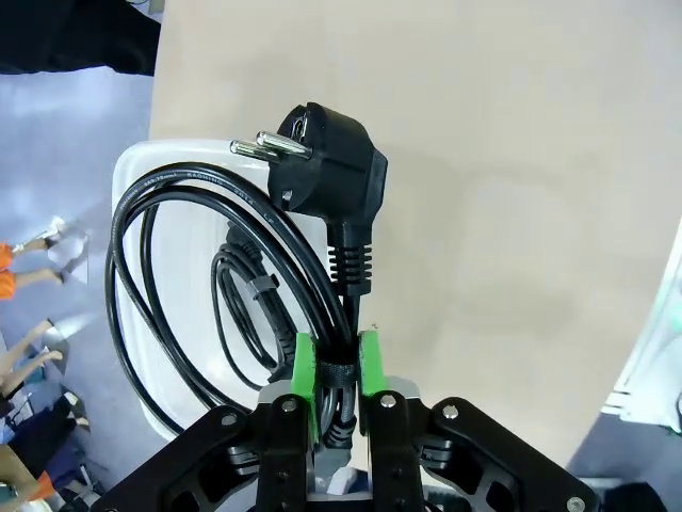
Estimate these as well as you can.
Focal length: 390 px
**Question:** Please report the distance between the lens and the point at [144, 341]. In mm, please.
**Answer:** 367

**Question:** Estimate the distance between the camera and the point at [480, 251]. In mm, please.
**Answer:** 354

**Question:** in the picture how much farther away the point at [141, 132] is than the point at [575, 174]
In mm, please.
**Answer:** 1087

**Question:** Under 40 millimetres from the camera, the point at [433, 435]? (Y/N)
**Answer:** N.

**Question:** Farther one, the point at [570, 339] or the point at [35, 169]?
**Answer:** point at [35, 169]

